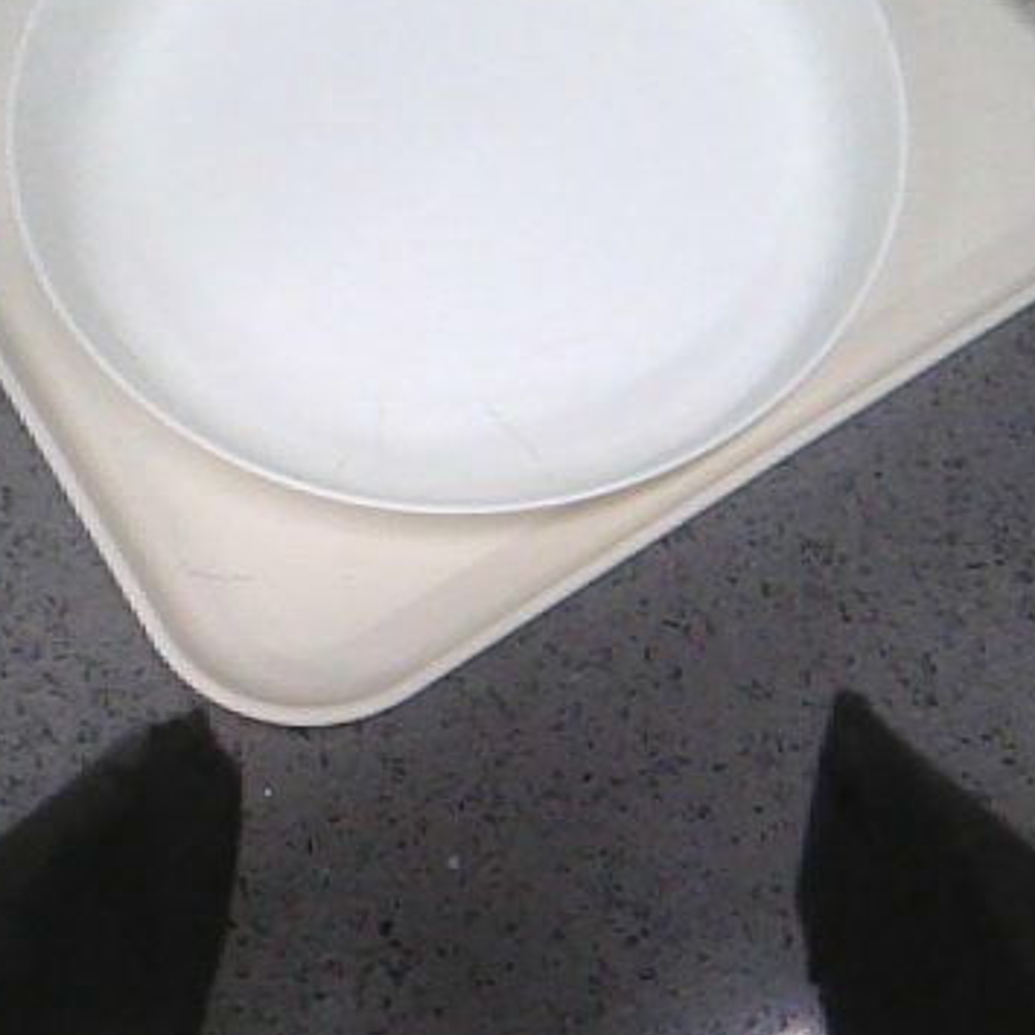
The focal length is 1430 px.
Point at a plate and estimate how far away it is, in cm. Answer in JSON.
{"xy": [456, 188], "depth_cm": 31.1}
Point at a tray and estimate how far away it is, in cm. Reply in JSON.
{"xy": [295, 607], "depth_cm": 27.6}
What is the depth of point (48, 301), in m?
0.298
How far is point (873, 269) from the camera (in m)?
0.289
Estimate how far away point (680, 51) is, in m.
0.325
